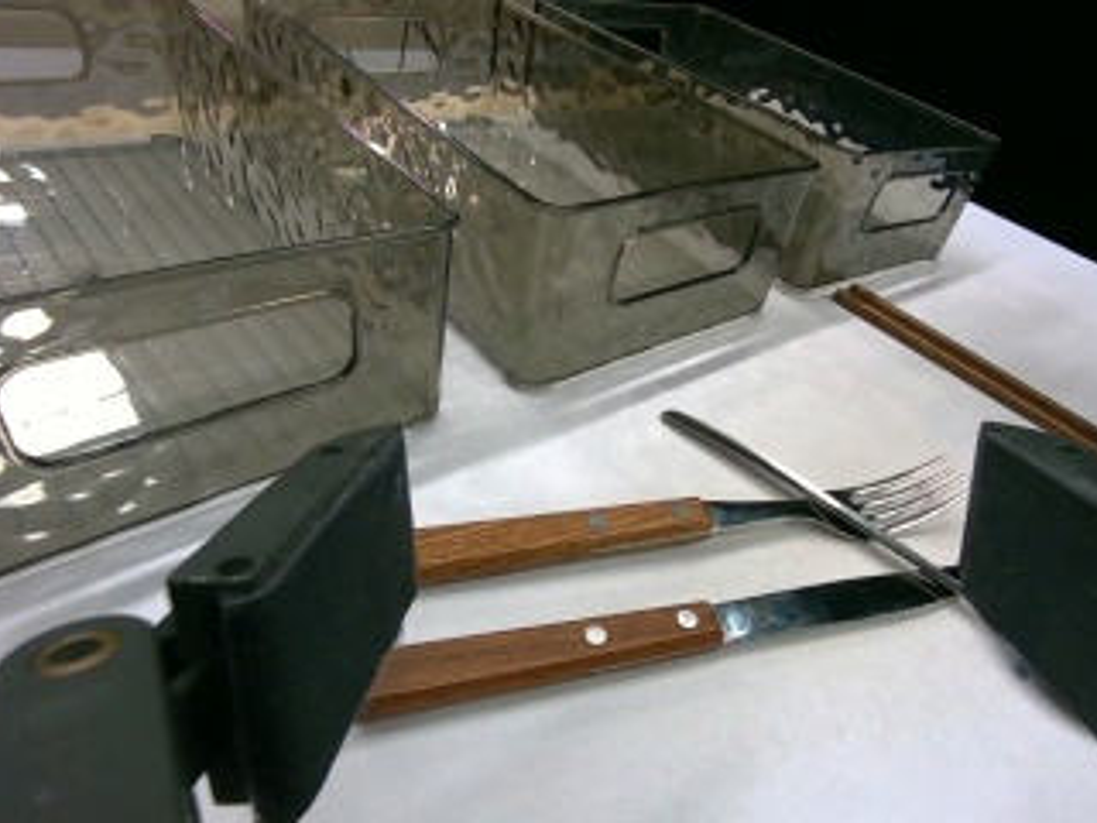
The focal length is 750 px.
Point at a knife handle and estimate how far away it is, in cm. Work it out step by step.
Location: (447, 673)
Edge pixels: (534, 628), (543, 685)
Apparent size = √((543 - 534)² + (685 - 628)²) = 58 px
Real size ≈ 1.4 cm
Distance from the camera = focal length × real size / apparent size = 750 × 1.4 / 58 = 18.1 cm
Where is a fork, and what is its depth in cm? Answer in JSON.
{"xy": [471, 550], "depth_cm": 21.0}
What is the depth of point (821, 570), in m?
0.24
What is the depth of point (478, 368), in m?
0.29
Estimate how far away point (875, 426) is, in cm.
31.5
